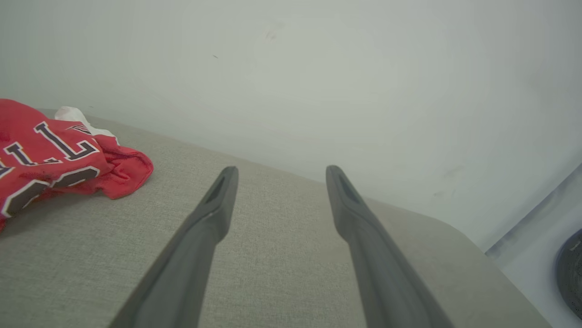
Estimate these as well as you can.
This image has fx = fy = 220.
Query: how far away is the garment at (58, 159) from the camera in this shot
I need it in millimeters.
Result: Around 218 mm.
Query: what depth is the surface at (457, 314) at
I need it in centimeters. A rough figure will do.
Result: 33 cm, roughly.
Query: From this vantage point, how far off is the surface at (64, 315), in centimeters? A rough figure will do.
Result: The depth is 16 cm.
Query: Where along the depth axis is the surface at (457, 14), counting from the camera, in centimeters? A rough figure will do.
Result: Depth: 55 cm.
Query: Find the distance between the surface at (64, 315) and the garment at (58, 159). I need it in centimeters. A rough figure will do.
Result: Best guess: 15 cm.
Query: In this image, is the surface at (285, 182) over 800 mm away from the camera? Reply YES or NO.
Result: NO
